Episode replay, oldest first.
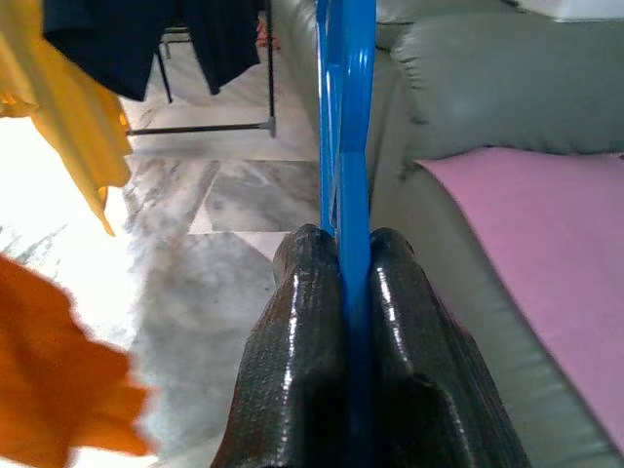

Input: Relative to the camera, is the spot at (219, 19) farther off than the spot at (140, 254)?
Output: No
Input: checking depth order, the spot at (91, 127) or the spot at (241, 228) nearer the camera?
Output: The spot at (91, 127)
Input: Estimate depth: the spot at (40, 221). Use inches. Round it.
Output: 41 inches
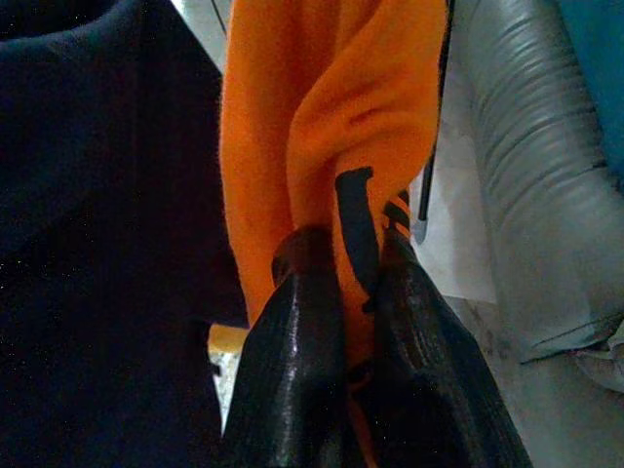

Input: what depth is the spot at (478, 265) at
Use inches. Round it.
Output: 31 inches
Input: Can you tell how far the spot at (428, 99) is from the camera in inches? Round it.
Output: 3 inches
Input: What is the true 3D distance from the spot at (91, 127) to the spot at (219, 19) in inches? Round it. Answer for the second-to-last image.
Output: 14 inches
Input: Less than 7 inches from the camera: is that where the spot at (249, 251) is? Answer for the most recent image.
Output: Yes
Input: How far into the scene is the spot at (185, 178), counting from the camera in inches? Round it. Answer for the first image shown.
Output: 46 inches
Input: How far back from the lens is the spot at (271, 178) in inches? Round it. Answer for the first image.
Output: 47 inches
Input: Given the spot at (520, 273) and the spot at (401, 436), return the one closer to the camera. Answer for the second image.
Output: The spot at (401, 436)
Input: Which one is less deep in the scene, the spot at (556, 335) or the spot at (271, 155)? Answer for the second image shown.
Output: The spot at (271, 155)
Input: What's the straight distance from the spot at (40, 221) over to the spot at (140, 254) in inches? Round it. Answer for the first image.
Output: 12 inches
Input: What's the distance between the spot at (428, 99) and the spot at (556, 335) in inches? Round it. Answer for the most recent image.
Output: 15 inches
